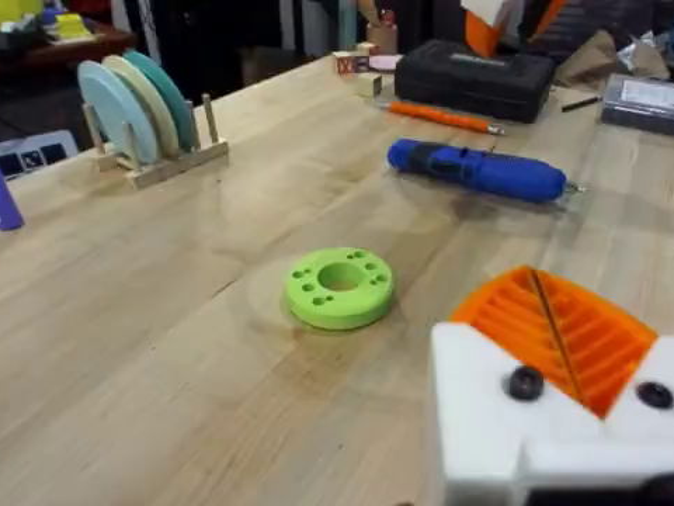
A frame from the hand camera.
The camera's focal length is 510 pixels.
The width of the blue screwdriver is 4.4 cm.
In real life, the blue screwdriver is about 20.3 cm long.
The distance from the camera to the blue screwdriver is 56.2 cm.
